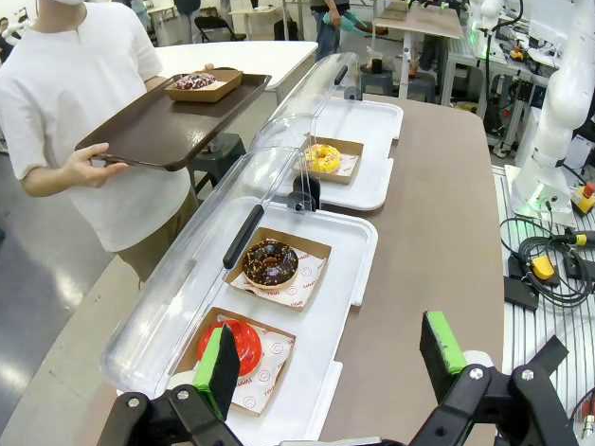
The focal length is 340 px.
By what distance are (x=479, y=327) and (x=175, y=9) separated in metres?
5.12

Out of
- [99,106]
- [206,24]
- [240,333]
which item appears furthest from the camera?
[206,24]

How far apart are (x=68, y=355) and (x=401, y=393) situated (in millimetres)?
1644

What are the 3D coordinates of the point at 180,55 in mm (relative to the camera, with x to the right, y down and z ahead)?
(-604, -868, 1560)

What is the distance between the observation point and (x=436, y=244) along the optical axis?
612 millimetres

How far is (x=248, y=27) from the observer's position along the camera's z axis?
149.03 inches

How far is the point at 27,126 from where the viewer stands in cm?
48.0

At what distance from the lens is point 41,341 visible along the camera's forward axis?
1.40 meters

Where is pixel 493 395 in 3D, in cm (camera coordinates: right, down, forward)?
(6.0, 5.3, 8.4)

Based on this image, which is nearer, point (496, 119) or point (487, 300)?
point (487, 300)

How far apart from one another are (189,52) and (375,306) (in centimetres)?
162.3

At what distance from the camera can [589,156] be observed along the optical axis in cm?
176.3

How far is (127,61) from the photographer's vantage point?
0.64 meters

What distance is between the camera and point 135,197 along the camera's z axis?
29.51 inches

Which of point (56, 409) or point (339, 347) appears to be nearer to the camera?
point (339, 347)

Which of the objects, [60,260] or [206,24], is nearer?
[60,260]

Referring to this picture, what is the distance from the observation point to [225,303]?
1.770ft

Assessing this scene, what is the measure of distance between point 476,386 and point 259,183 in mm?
415

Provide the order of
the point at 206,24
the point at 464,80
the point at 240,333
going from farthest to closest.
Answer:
the point at 206,24 > the point at 464,80 > the point at 240,333

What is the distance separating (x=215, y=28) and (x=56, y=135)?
3.62 metres

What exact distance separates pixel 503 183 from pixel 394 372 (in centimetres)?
78.5

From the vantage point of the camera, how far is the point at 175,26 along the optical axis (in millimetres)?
4101

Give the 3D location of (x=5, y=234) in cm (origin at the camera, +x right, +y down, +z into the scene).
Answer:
(-230.9, 8.2, 200.3)
